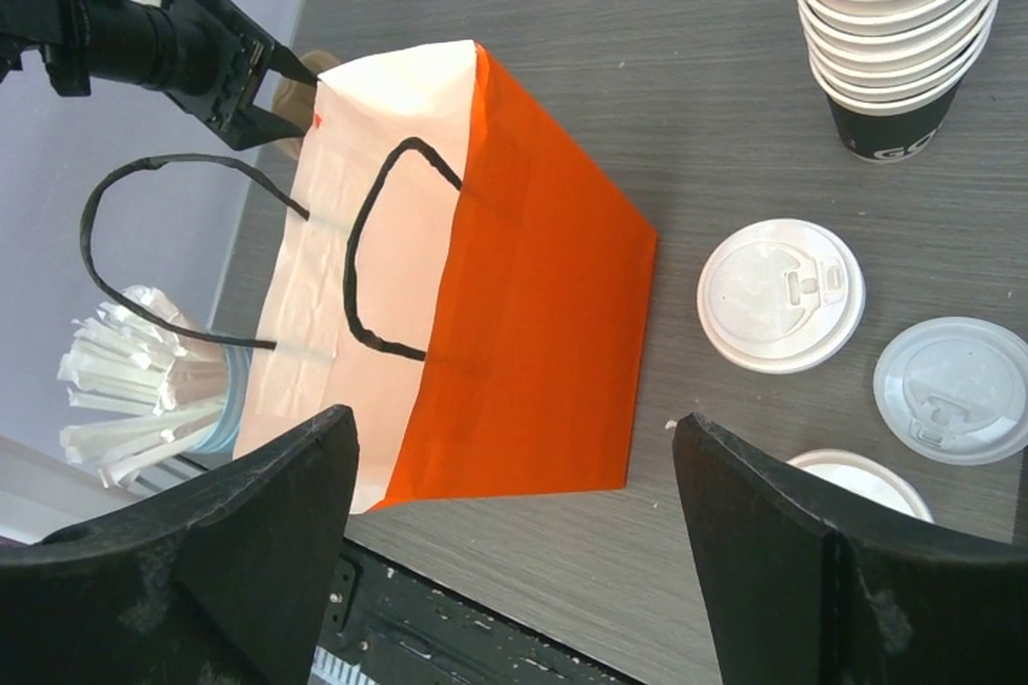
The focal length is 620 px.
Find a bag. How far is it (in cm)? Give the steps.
Location: (456, 313)
Opposite edges: (423, 498), (504, 70)
Span in the image = √((504 - 423)² + (498 - 70)²) = 436 px
Real span ≈ 20.2 cm
Distance from the camera = focal length · real span / span in the image = 620 · 20.2 / 436 = 28.7 cm
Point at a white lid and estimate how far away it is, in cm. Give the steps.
Location: (960, 374)
Opposite edges: (951, 462), (969, 319)
Span in the image = √((969 - 951)² + (462 - 319)²) = 144 px
Real span ≈ 9.1 cm
Distance from the camera = focal length · real span / span in the image = 620 · 9.1 / 144 = 39.2 cm
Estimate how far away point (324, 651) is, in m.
0.600
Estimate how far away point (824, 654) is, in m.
0.076
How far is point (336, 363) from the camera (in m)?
0.342
